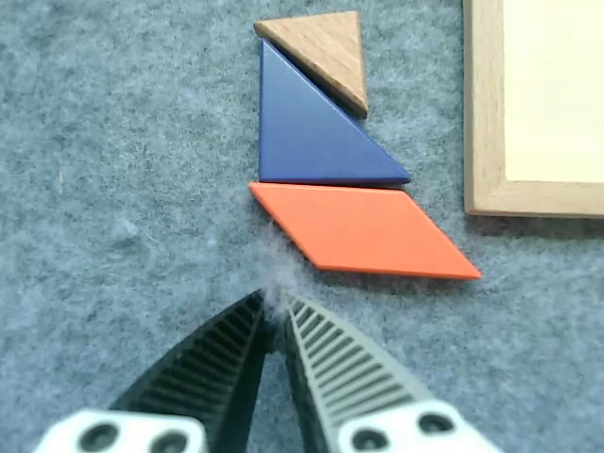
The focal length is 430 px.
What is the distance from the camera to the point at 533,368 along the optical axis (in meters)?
0.127

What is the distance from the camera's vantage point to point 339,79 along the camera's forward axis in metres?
0.132

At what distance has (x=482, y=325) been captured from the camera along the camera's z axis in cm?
12.9

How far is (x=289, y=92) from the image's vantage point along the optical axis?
132mm

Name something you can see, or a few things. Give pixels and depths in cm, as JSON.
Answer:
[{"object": "tray", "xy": [484, 104], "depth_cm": 13.0}, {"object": "orange parallelogram", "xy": [363, 232], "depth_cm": 12.5}, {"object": "dark blue triangle", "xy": [308, 133], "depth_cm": 13.0}, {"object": "wood-coloured triangle", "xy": [326, 48], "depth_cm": 13.3}, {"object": "grey tabletop", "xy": [113, 189], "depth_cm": 14.1}]

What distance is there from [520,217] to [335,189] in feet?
0.192

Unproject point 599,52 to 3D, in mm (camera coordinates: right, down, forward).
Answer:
(94, -55, 134)

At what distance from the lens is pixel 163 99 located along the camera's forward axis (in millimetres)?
143

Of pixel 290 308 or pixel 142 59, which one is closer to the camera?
pixel 290 308

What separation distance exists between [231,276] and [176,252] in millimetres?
20

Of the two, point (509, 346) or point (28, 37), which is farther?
point (28, 37)

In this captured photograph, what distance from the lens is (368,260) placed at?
0.407 ft

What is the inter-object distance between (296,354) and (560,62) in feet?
0.396

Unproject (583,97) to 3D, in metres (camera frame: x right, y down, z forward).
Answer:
(0.087, -0.040, 0.132)

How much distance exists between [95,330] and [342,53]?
4.58 inches

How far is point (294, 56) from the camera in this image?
0.134 m

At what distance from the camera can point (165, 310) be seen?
135 millimetres
